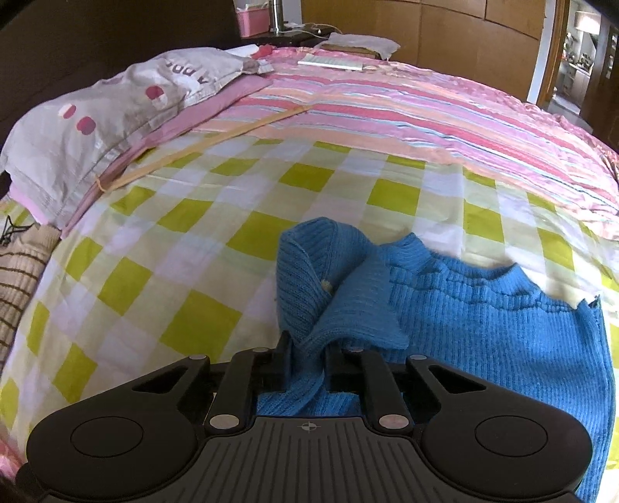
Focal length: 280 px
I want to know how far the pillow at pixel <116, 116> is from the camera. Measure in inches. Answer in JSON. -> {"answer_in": 14.5}
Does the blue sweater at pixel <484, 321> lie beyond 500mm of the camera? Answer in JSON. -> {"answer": false}
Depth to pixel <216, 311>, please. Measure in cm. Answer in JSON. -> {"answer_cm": 23.4}
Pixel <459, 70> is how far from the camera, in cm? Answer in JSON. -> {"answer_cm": 141.3}
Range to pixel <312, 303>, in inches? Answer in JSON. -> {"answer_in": 5.3}
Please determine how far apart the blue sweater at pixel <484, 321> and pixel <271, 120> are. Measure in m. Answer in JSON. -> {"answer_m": 0.500}
